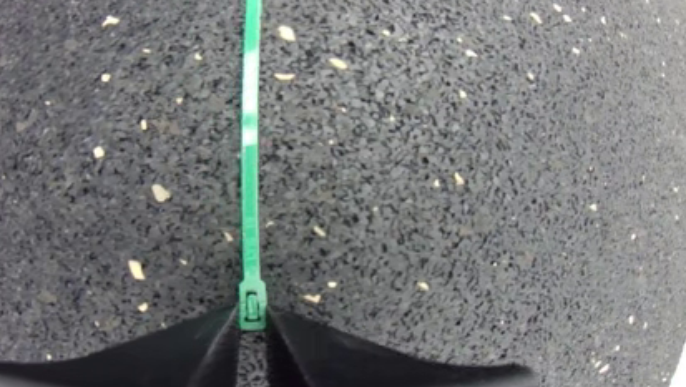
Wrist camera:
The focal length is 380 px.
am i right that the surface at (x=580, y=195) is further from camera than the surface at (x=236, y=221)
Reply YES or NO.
YES.
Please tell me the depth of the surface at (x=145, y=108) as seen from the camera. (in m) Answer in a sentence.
From where the picture was taken, the surface at (x=145, y=108) is about 0.107 m away.
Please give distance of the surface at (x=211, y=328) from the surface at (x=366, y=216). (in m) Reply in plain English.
Straight-line distance, the surface at (x=211, y=328) to the surface at (x=366, y=216): 0.063 m.
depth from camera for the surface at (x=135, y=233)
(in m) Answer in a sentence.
Looking through the camera, the surface at (x=135, y=233) is about 0.105 m away.
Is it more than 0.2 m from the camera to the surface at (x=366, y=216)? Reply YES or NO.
NO.
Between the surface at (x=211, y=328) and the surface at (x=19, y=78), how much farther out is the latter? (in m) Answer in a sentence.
The depth of the surface at (x=19, y=78) exceeds that of the surface at (x=211, y=328) by 0.026 m.
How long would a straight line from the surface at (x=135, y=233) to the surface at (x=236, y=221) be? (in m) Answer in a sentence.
The distance separating the surface at (x=135, y=233) and the surface at (x=236, y=221) is roughly 0.033 m.
